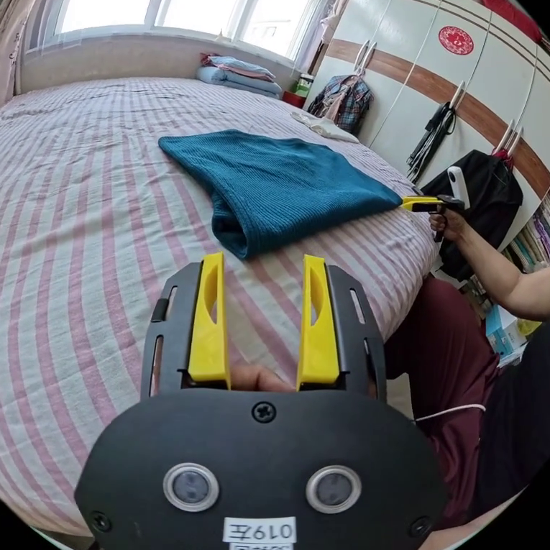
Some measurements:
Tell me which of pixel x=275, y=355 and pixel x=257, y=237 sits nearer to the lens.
pixel x=275, y=355

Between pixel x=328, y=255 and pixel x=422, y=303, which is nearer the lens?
pixel x=328, y=255

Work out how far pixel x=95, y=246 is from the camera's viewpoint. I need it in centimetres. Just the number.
20.4

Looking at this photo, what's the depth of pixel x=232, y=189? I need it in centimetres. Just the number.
30.1

